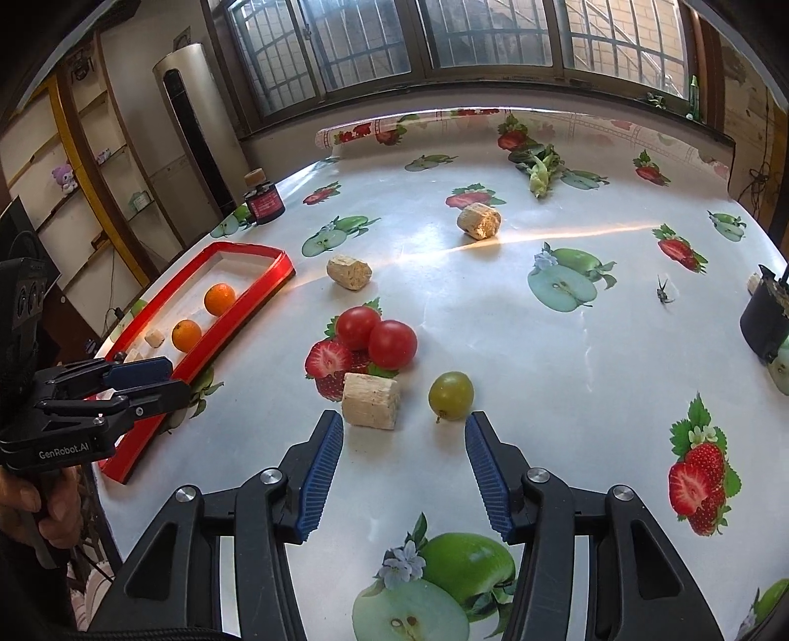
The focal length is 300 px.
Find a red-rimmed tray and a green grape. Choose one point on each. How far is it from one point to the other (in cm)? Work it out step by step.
Red-rimmed tray: pixel (275, 274), depth ≈ 28.3 cm
Green grape: pixel (450, 397), depth ≈ 16.2 cm
Difference across the image ≈ 18.2 cm
Depth difference = 28.3 − 16.2 = 12.1 cm
Distance = √(difference across the image² + depth difference²) = √(18.2² + 12.1²) = 21.9 cm
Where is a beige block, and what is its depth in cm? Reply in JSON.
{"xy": [371, 399], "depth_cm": 16.4}
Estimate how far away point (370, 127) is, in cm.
48.9
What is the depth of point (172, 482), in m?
0.173
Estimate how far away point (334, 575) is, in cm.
12.4
